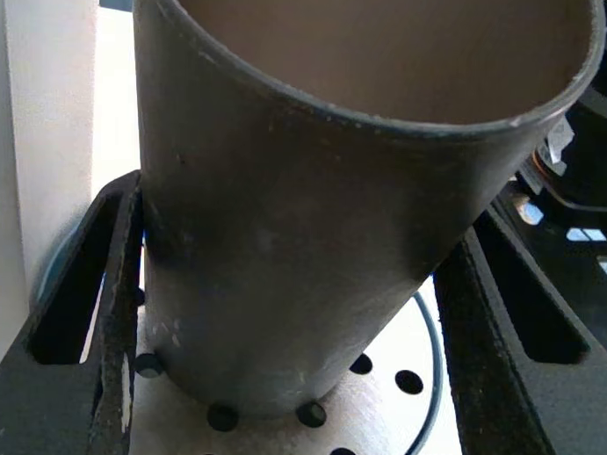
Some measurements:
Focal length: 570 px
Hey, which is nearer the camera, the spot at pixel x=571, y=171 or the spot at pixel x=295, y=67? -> the spot at pixel x=295, y=67
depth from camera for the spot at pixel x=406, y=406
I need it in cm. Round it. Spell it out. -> seventeen centimetres
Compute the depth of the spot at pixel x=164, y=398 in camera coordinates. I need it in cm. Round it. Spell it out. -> fifteen centimetres
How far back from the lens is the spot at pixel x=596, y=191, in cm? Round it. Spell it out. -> forty-two centimetres
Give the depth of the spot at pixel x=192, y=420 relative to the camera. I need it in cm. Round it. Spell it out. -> fifteen centimetres
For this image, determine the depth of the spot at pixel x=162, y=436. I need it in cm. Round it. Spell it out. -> fourteen centimetres
